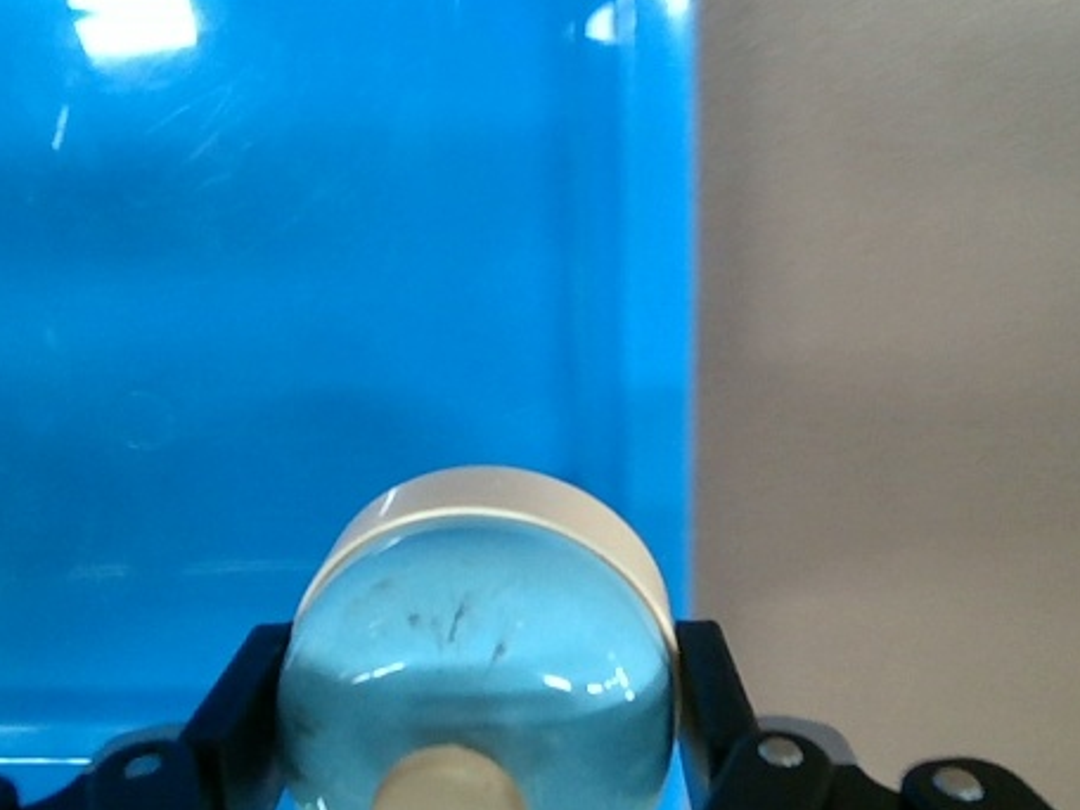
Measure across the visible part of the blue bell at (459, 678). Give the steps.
Physical size ~ 5.7 cm
Edges: (280, 678), (678, 678)
Size in pixels = 678 - 280 = 398 px
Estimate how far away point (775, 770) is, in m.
0.108
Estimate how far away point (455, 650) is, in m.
0.120
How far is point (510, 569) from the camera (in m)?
0.126
